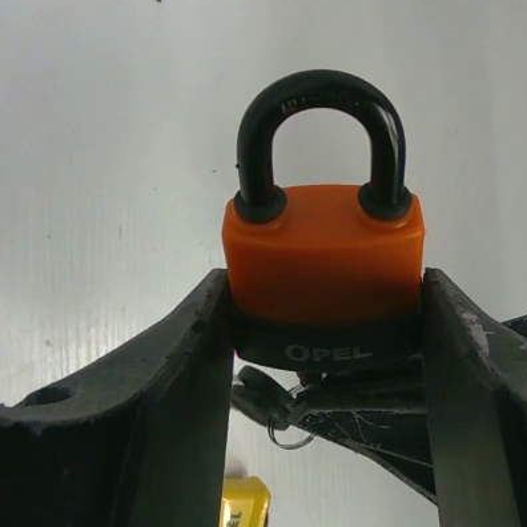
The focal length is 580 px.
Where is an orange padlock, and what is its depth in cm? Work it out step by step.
Location: (324, 241)
Edges: (224, 221), (422, 221)
Size in pixels = 422 - 224 = 198 px
Physical size: about 4.0 cm
Distance = focal length * physical size / size in pixels = 580 * 4.0 / 198 = 11.7 cm
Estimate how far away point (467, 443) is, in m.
0.090
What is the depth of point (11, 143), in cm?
30.1
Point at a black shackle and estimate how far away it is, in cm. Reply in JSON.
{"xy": [316, 88], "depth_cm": 10.1}
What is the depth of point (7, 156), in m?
0.300
